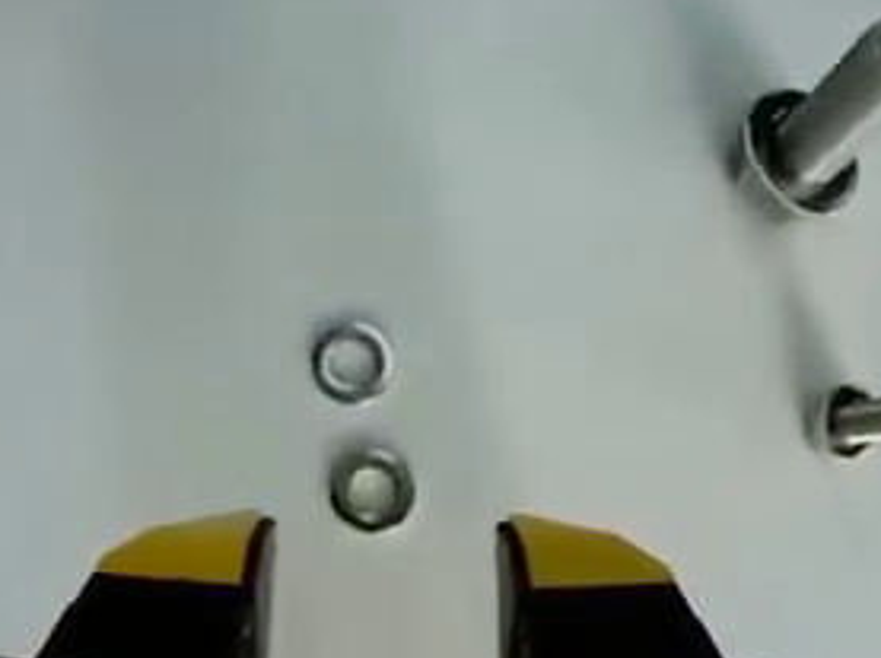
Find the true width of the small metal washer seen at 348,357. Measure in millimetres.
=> 18 mm
